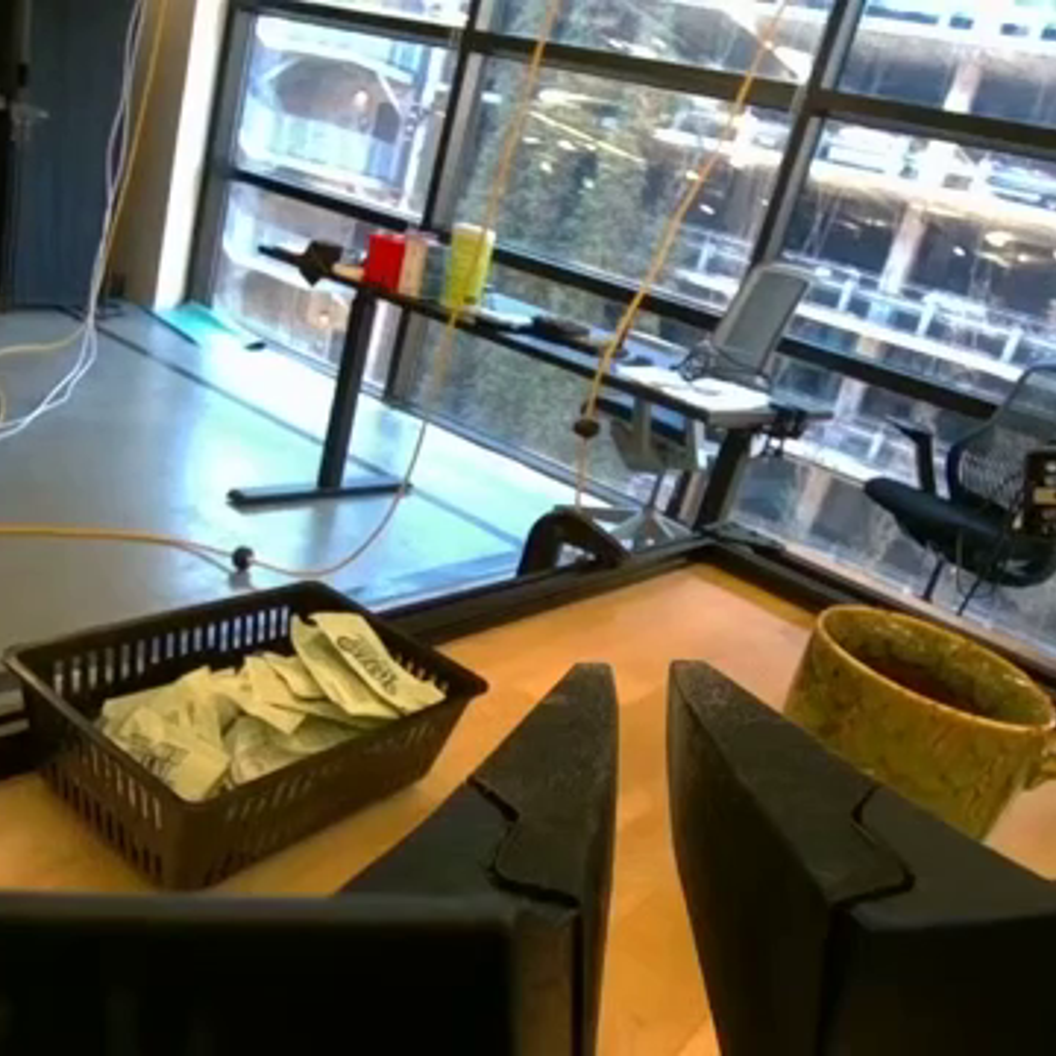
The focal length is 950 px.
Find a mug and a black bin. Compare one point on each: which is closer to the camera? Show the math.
Mug: pixel (910, 699), depth: about 36.2 cm
Black bin: pixel (186, 840), depth: about 30.1 cm
Depths: 30.1 < 36.2
Closer: black bin
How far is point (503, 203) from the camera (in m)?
3.969
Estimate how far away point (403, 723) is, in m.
0.372
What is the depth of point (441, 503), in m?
3.510
